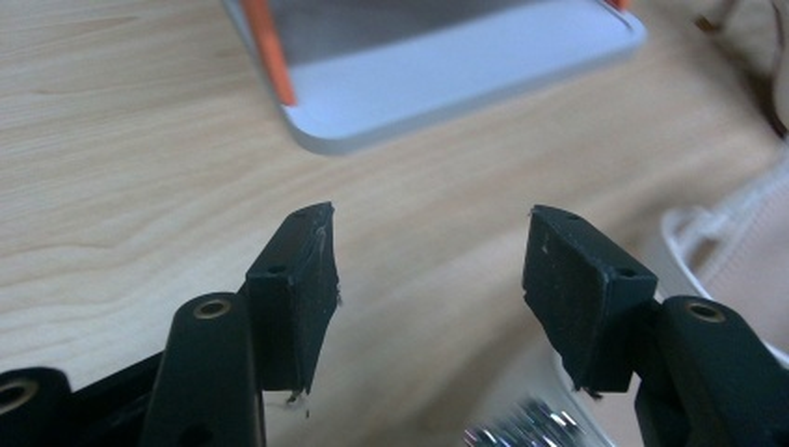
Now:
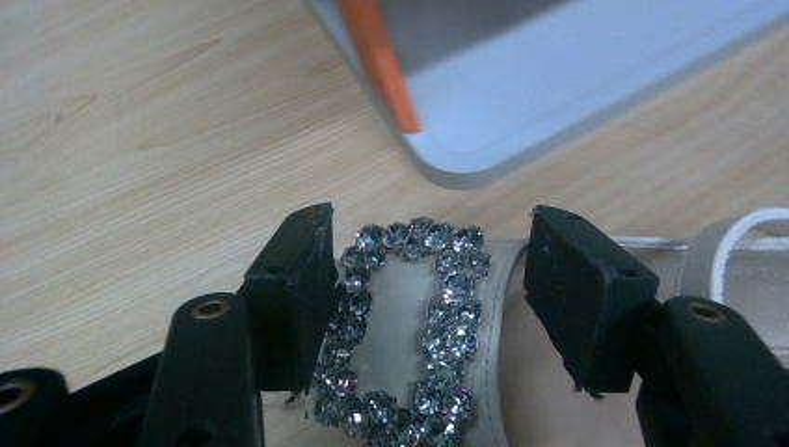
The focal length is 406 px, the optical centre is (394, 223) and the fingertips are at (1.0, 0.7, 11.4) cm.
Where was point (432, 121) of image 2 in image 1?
[309, 99]
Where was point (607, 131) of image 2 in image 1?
[445, 127]
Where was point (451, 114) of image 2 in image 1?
[325, 97]
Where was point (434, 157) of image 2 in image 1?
[305, 125]
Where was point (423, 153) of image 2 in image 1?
[296, 122]
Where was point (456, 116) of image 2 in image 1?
[329, 99]
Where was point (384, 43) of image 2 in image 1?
[269, 27]
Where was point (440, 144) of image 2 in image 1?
[312, 116]
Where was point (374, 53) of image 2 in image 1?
[263, 36]
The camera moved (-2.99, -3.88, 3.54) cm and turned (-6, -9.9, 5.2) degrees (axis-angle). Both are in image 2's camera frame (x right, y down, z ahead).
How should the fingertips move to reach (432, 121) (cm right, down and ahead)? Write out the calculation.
Match in image 1: (309, 99)
Lens distortion: small
With the camera's turn undone = (309, 99) rotated by (6, 9.9, -5.2) degrees = (366, 60)
Shift in x = 366 - 432 = -66 px
Pixels from centre = 366 - 394 = -28 px
Depth = (focal length · move right - pixels from centre · move ahead) / shift = (406 · (-2.99) - (-28) · 3.54) / (-66) = (-1213.94 - (-99.12)) / (-66) = -1114.82 / (-66) = 16.9 cm
Right of the camera = (x - centre x) · depth / focal length = (432 - 394) · 16.9 / 406 = 1.6 cm
Down from the camera = (y - centre y) · depth / focal length = (121 - 223) · 16.9 / 406 = -4.2 cm
From the fingertips = (right, down, depth) - fingertips = (1.6, -4.2, 16.9) - (1.0, 0.7, 11.4) = (0.6, -4.9, 5.5) cm
Between the fingers? no
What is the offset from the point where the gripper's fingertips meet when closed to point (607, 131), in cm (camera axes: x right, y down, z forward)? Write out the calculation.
Match in image 1: (445, 127)
Lens distortion: small
With the camera's turn undone = (445, 127) rotated by (6, 9.9, -5.2) degrees = (510, 68)
Shift in x = 510 - 607 = -97 px
Pixels from centre = 510 - 394 = 116 px
Depth = (focal length · move right - pixels from centre · move ahead) / shift = (406 · (-2.99) - 116 · 3.54) / (-97) = (-1213.94 - 410.64) / (-97) = -1624.58 / (-97) = 16.7 cm
Right of the camera = (x - centre x) · depth / focal length = (607 - 394) · 16.7 / 406 = 8.8 cm
Down from the camera = (y - centre y) · depth / focal length = (131 - 223) · 16.7 / 406 = -3.8 cm
From the fingertips = (right, down, depth) - fingertips = (8.8, -3.8, 16.7) - (1.0, 0.7, 11.4) = (7.8, -4.5, 5.3) cm
Between the fingers? no
